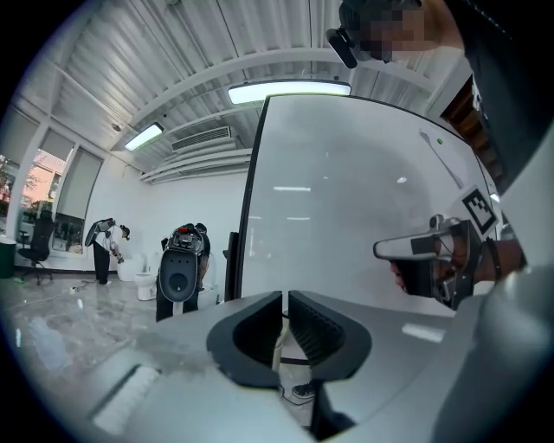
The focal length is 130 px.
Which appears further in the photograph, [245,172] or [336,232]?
[245,172]

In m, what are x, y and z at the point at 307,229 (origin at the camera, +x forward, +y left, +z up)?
(0.300, -0.064, -0.015)

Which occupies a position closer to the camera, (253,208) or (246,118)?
(253,208)

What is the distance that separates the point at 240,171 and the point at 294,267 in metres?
2.196

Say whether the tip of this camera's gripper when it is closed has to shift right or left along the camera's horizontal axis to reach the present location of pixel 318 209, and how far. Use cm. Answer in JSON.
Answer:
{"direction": "right", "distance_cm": 8.3}

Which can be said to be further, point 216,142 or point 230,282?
point 216,142

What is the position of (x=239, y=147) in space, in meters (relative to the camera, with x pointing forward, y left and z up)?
(1.817, 0.636, 1.184)

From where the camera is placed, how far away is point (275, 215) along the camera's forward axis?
311mm

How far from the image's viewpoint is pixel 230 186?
2.084 m

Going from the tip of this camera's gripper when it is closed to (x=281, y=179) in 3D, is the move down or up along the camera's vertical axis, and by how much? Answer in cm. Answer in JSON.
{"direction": "up", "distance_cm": 16.7}

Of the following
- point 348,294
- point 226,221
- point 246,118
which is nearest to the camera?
point 348,294

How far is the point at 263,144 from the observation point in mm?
350

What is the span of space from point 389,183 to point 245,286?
45.5 centimetres

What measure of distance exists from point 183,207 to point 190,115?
5.140 ft

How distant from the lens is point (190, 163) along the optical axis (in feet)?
6.374

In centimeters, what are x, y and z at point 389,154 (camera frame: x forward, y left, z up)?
(29.2, -32.3, 20.4)

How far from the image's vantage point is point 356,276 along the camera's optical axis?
0.269m

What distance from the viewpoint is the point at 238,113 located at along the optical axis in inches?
55.65

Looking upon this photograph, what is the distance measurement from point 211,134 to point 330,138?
2024 millimetres

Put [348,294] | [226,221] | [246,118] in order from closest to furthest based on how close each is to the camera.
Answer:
[348,294], [246,118], [226,221]

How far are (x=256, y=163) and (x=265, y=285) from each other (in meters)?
0.319

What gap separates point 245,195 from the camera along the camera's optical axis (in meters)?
0.323

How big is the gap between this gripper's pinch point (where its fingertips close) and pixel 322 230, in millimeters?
211

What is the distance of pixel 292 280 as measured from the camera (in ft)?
0.932

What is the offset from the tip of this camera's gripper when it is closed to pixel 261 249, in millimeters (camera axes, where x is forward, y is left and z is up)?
(190, 51, -8)

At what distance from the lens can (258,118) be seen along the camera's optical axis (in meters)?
1.515

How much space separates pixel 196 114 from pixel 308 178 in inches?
85.29
